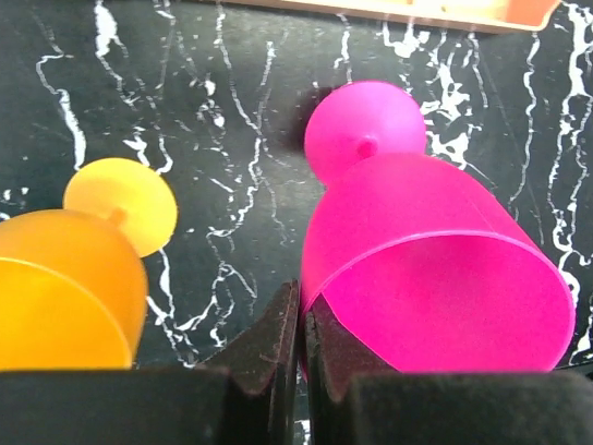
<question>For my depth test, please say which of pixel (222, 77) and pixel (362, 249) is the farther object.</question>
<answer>pixel (222, 77)</answer>
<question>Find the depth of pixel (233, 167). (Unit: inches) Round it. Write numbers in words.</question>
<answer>twelve inches</answer>
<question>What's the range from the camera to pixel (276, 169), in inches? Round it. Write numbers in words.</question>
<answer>twelve inches</answer>
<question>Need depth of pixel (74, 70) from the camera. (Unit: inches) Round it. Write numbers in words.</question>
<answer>eleven inches</answer>
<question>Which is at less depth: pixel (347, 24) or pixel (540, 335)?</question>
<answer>pixel (540, 335)</answer>
